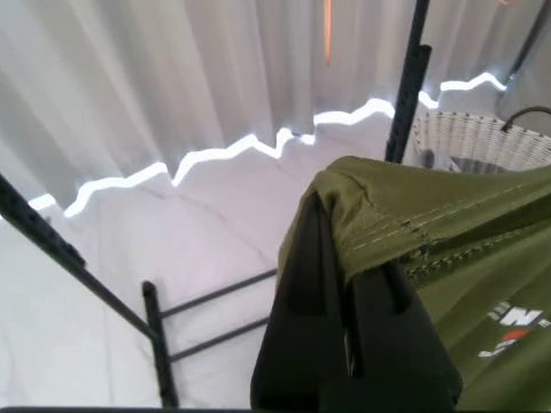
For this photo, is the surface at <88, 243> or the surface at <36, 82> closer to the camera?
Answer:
The surface at <36, 82>.
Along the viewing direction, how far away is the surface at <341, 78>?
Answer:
1.49 m.
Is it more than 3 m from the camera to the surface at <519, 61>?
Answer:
No.
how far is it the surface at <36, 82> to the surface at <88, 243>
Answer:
0.55 m.
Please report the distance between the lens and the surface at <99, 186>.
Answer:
1.51 m.
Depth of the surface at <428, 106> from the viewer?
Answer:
1.68 m.
